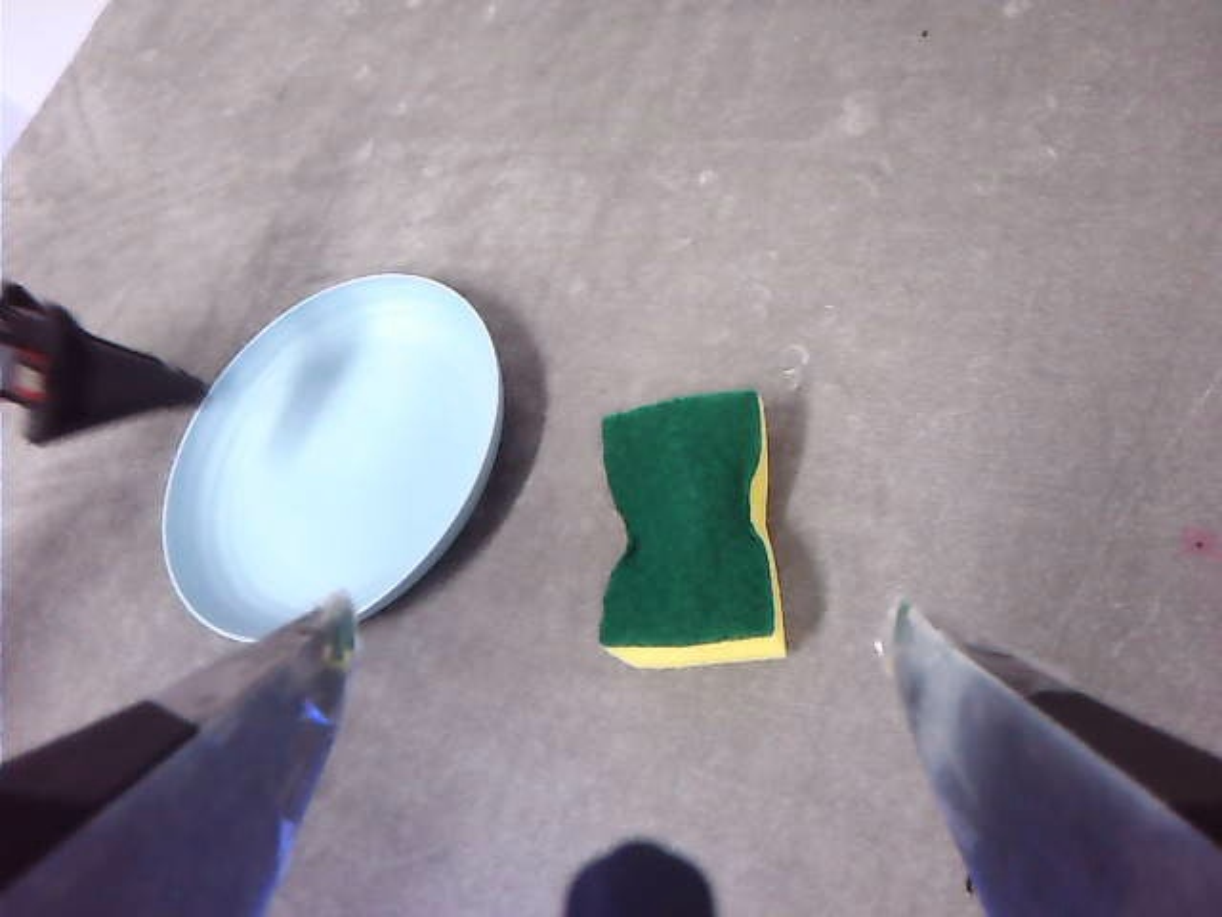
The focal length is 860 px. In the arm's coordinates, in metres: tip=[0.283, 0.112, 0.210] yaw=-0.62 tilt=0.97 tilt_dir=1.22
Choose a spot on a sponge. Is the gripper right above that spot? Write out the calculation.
Sponge: at (694, 591)
Going straight down, the gripper lands at: (829, 821)
Error right in the picture ≈ -0.034 m
Error up in the picture ≈ 0.073 m
Picture right, in the arm's axes = (cos(yaw), sin(yaw)) = (cos(-0.62), sin(-0.62)) = (0.814, -0.581)
Picture up, in the arm's axes = (-sin(yaw), cos(yaw)) = (0.581, 0.814)
Move = error right · picture right + error up · picture up = -0.034 · (0.814, -0.581) + 0.073 · (0.581, 0.814) = (0.015, 0.079) m
Target = tip + move = (0.283, 0.112) + (0.015, 0.079) = (0.298, 0.191) m
Distance to move = √(0.015² + 0.079²) = 0.080 m
Lined up (within 0.02 m)? 0.080 ≥ 0.02, so no
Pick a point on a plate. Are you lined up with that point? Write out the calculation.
Plate: at (333, 463)
Going straight down, the gripper lands at: (829, 821)
Error right in the picture ≈ -0.234 m
Error up in the picture ≈ 0.182 m
Picture right, in the arm's axes = (cos(yaw), sin(yaw)) = (cos(-0.62), sin(-0.62)) = (0.814, -0.581)
Picture up, in the arm's axes = (-sin(yaw), cos(yaw)) = (0.581, 0.814)
Move = error right · picture right + error up · picture up = -0.234 · (0.814, -0.581) + 0.182 · (0.581, 0.814) = (-0.085, 0.284) m
Target = tip + move = (0.283, 0.112) + (-0.085, 0.284) = (0.198, 0.396) m
Distance to move = √((-0.085)² + 0.284²) = 0.296 m
Lined up (within 0.02 m)? 0.296 ≥ 0.02, so no
